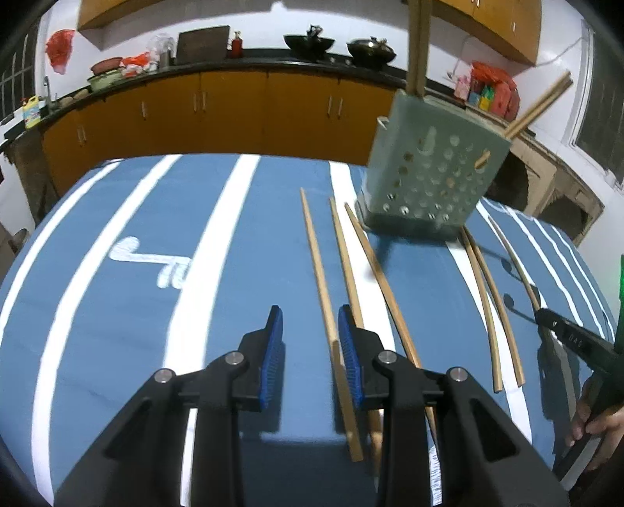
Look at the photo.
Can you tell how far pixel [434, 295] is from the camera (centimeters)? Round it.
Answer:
19 cm or so.
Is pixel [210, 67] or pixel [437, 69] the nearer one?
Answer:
I'd say pixel [210, 67].
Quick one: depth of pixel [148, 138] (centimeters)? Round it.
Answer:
It's about 115 cm away.
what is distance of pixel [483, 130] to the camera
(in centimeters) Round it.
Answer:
15 cm.
